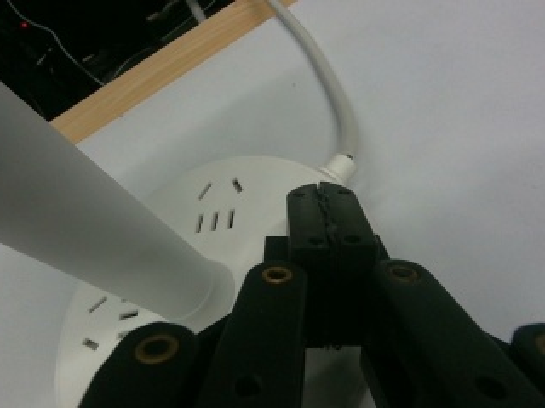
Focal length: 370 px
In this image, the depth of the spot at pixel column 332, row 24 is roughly twenty-two centimetres.
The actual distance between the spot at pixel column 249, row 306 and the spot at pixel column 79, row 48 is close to one hundred ninety-two centimetres.
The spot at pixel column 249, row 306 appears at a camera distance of six centimetres.
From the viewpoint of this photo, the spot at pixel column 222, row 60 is twenty-five centimetres away.
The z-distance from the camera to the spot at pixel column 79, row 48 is one hundred sixty-four centimetres.
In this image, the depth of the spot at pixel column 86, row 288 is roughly fourteen centimetres.
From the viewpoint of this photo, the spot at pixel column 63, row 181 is seven centimetres away.
